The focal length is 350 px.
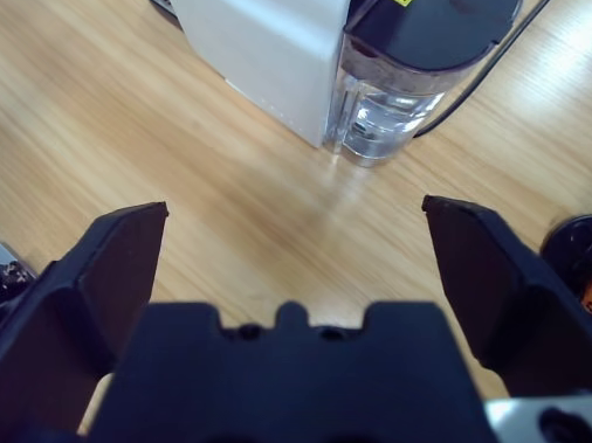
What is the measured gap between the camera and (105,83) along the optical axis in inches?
14.50

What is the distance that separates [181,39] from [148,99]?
0.079 metres

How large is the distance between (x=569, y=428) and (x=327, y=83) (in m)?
0.223

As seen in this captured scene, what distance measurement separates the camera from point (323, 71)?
0.224m

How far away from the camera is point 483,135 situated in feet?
1.159

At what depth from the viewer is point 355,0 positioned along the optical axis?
7.42 inches

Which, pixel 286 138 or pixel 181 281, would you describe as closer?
pixel 181 281

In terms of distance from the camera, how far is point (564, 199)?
0.340 m

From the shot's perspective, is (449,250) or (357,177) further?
(357,177)

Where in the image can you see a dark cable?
[518, 29]

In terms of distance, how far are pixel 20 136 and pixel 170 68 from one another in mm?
173

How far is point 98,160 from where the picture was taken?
0.353 meters

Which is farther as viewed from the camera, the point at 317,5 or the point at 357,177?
the point at 357,177

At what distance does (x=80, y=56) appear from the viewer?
0.375 metres

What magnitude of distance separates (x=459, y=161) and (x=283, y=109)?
0.182m

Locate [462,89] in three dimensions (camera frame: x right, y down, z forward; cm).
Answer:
(17.2, -13.7, 36.1)

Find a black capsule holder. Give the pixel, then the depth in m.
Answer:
[571,248], 0.323 m

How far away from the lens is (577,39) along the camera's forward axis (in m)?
0.370

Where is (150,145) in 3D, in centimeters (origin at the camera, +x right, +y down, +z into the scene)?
(-15.0, -7.8, 35.5)
